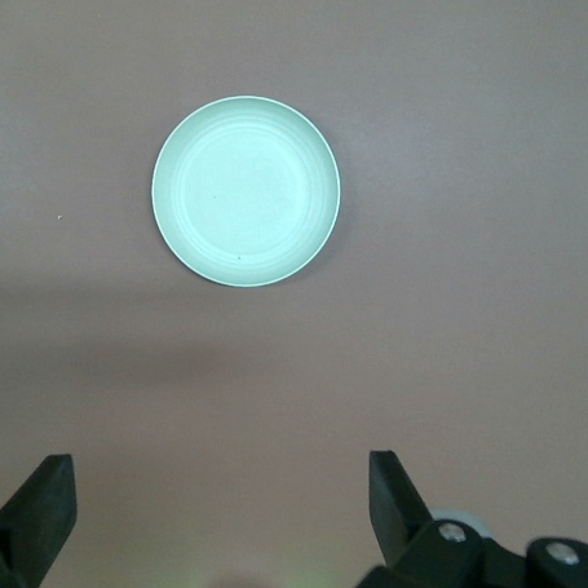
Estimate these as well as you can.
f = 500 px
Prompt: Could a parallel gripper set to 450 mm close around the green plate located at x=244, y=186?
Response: yes

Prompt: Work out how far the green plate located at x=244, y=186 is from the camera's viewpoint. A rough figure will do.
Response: It's about 614 mm away.

